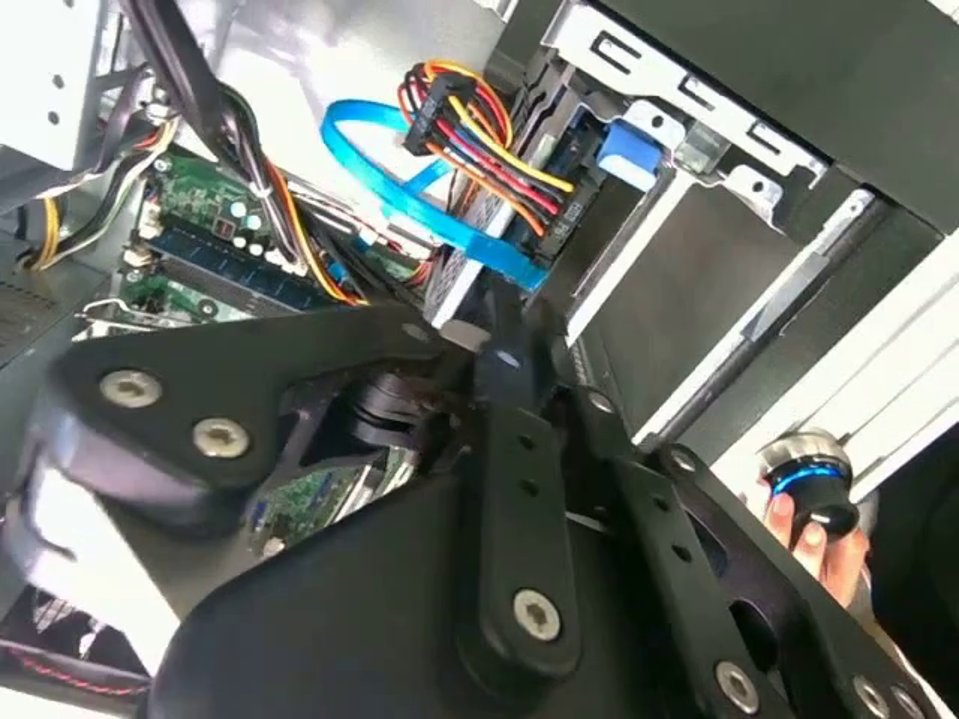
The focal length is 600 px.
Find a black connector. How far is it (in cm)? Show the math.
Pixel: (447, 86)
Edges: (419, 154), (459, 75)
Span in pixels = sqrt((459 - 419)^2 + (154 - 75)^2) = 89 px
True span ≈ 2.4 cm
Depth = focal length * true span / span in pixels = 600 * 2.4 / 89 = 16.2 cm
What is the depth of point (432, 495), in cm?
8.1
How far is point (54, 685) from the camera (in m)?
0.30
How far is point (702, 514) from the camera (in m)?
0.11
